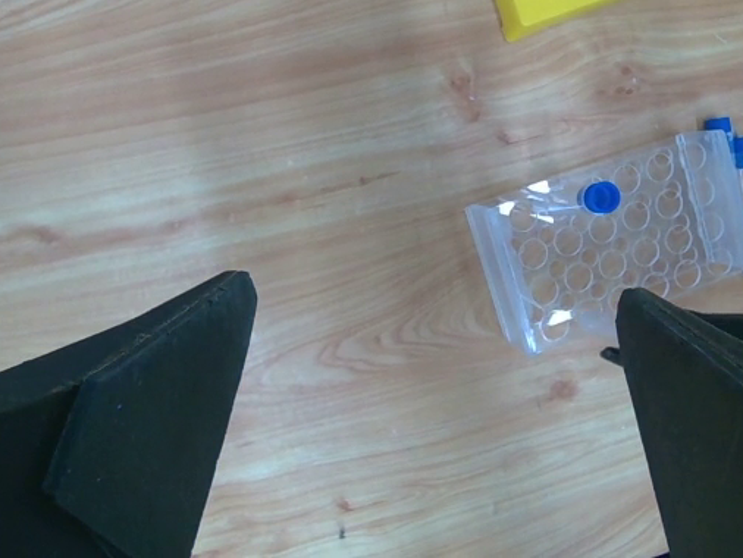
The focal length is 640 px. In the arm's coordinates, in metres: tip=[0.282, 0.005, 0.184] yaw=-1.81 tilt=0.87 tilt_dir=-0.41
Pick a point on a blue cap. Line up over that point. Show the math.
Blue cap: pixel (599, 197)
Spot straight below the gripper: (368, 239)
Offset right in the picture ≈ 0.085 m
Offset up in the picture ≈ 0.023 m
Picture right, in the arm's axes = (cos(yaw), sin(yaw)) = (cos(-1.81), sin(-1.81)) = (-0.237, -0.972)
Picture up, in the arm's axes = (-sin(yaw), cos(yaw)) = (0.972, -0.237)
Move = offset right × picture right + offset up × picture up = 0.085 × (-0.237, -0.972) + 0.023 × (0.972, -0.237) = (0.002, -0.088) m
New position = tip + move = (0.282, 0.005) + (0.002, -0.088) = (0.284, -0.083) m
Distance to move = √(0.002² + (-0.088)²) = 0.088 m
Lined up before the move (within 0.02 m)? 0.088 ≥ 0.02, so no
